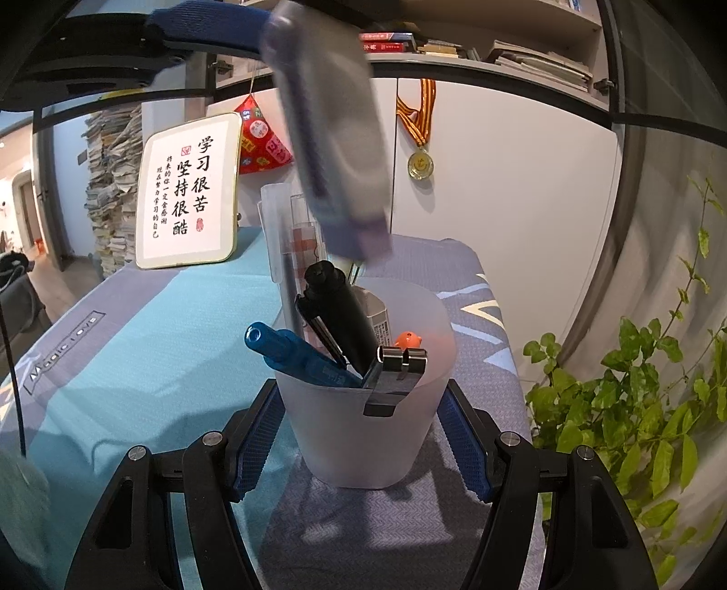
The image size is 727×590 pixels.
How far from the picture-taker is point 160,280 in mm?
319

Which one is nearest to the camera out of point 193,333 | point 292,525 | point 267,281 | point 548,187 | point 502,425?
point 292,525

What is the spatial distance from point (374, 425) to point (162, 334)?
249mm

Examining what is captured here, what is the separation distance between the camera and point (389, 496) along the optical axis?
128 millimetres

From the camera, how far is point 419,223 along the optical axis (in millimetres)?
594

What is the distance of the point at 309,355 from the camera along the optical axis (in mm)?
68

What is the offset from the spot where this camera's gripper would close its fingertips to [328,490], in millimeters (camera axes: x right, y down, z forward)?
(-19, 62, 1)

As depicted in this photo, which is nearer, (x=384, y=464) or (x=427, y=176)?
(x=384, y=464)

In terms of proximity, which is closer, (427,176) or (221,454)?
(221,454)

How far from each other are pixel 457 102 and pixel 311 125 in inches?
22.47

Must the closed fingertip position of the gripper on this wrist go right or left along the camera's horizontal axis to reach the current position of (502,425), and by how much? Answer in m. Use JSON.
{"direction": "right", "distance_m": 0.095}

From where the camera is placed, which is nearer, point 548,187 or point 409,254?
point 409,254

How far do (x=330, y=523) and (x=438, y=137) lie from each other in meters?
0.614

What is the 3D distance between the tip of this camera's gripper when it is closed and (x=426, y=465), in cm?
6.8

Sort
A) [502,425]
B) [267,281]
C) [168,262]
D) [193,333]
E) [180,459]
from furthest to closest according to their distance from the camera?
[168,262] > [267,281] > [193,333] > [502,425] > [180,459]

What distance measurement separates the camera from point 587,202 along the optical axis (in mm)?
440

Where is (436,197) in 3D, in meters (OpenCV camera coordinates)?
(0.161, -0.242, 0.551)

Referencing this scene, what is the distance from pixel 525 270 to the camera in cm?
57.5

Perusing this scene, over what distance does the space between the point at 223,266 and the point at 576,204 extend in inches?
27.46

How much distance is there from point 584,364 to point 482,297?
64.7 cm

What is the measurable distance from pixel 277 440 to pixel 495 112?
24.88 inches

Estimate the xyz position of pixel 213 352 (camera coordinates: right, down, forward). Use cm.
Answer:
(-12.8, 3.7, 21.7)

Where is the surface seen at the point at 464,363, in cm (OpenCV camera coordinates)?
(8.4, 4.3, 21.5)

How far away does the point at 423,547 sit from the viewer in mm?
100

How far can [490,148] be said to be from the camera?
0.458 meters

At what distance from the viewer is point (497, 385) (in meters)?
0.192

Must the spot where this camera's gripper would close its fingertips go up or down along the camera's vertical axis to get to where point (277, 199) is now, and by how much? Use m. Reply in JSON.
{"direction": "up", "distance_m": 0.077}
